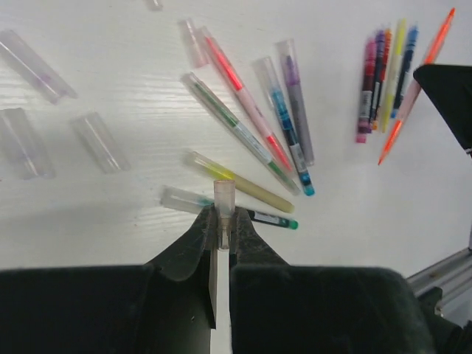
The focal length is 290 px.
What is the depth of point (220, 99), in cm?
23.0
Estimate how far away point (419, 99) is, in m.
0.395
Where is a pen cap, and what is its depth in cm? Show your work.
Position in the image: (18, 55)
Opposite edges: (24, 79), (42, 60)
Apparent span = sqrt((42 - 24)^2 + (79 - 60)^2) = 26 px
Real span: about 1.5 cm
Depth = focal length * real span / apparent span = 290 * 1.5 / 26 = 16.7 cm
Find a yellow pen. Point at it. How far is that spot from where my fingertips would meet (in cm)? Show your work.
Where the fingertips would meet: at (226, 212), depth: about 14.9 cm
Yellow pen: at (395, 62), depth: about 34.5 cm
Ahead = object depth - fingertip depth = 34.5 - 14.9 = 19.6 cm
Right of the fingertips: about 19.6 cm
Down from the fingertips: about -16.0 cm
Straight-line distance = sqrt(ahead^2 + right^2 + down^2) = sqrt(19.6^2 + 19.6^2 + (-16.0)^2) = 32.0 cm
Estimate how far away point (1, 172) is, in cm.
16.2
